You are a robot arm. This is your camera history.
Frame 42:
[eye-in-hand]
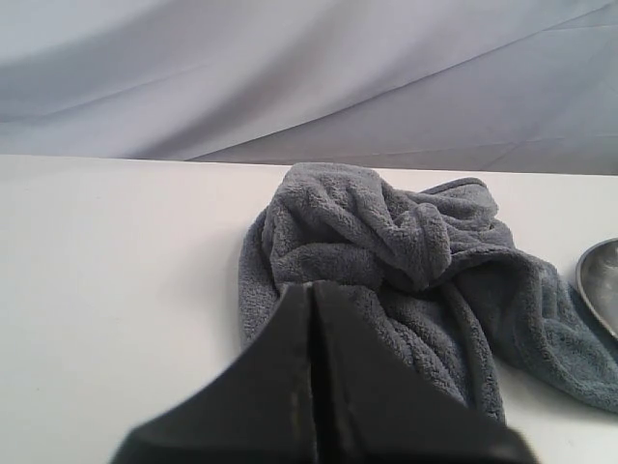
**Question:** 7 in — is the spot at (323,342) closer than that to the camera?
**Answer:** Yes

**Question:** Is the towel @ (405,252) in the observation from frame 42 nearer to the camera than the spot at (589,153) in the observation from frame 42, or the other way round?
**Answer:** towel @ (405,252) in the observation from frame 42

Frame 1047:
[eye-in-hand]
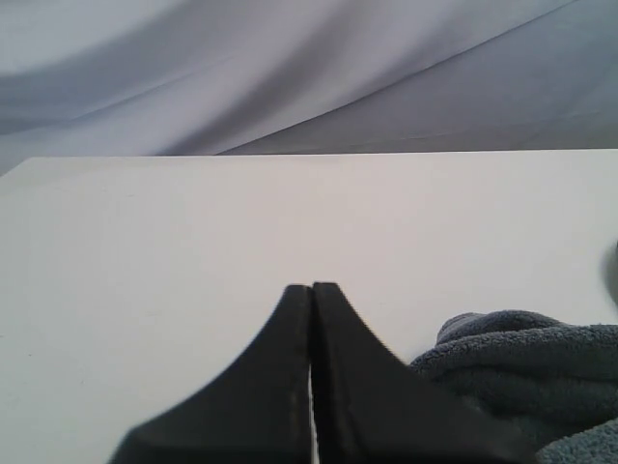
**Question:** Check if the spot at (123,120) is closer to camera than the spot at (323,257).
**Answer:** No

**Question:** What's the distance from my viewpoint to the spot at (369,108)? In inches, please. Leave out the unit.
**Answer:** 42.2

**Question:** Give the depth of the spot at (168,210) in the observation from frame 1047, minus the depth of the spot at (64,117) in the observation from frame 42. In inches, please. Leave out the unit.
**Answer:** -19.6

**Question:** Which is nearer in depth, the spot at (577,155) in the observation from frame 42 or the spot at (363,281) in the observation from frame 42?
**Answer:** spot at (363,281) in the observation from frame 42

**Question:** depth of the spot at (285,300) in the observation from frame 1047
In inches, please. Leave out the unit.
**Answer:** 4.0

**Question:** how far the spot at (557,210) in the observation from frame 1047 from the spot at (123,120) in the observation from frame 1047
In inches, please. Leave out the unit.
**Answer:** 36.9

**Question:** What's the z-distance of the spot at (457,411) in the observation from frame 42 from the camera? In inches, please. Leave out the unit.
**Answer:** 2.4

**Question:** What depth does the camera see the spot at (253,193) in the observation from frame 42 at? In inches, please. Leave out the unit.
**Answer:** 24.7

